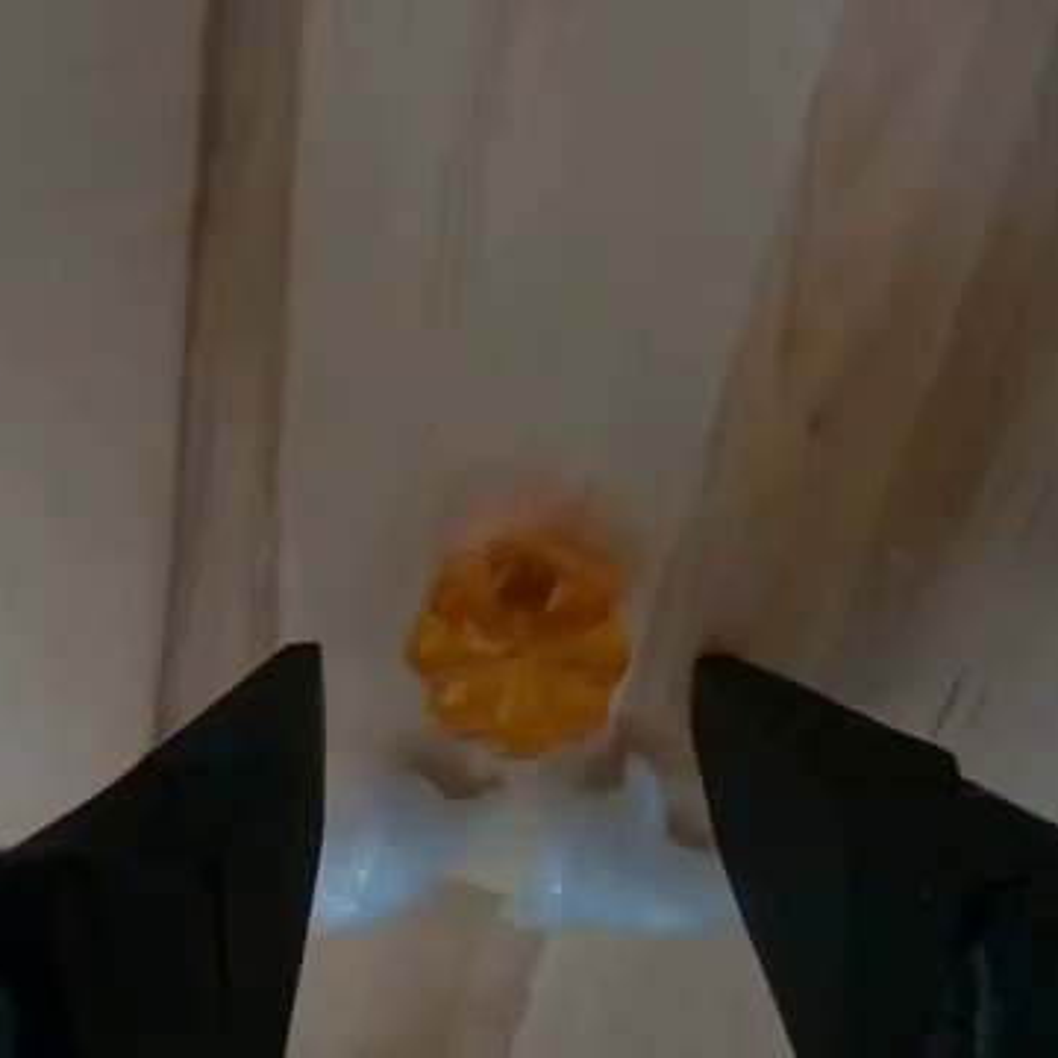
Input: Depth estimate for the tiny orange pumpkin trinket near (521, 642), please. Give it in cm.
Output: It's roughly 9.8 centimetres from the lens.
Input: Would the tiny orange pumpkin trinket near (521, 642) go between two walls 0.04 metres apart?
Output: yes
